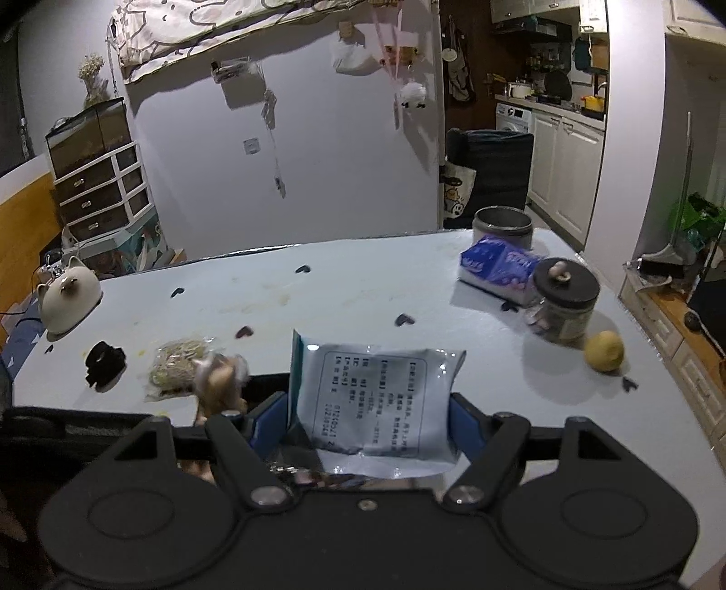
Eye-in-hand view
Tell me how far into the scene the point at [458, 71] sits, measured from the camera. Reply in plain English.
Answer:
Maybe 2.44 m.
Can you measure the point at [253, 272] to the point at [445, 37]? Reply in plain English.
Answer:
Looks like 3.06 m.
the camera and the point at [146, 331] less than 1 m apart?
Answer:
Yes.
distance from camera to the point at [579, 89]? Reply in plain English.
Answer:
Approximately 1.83 m.
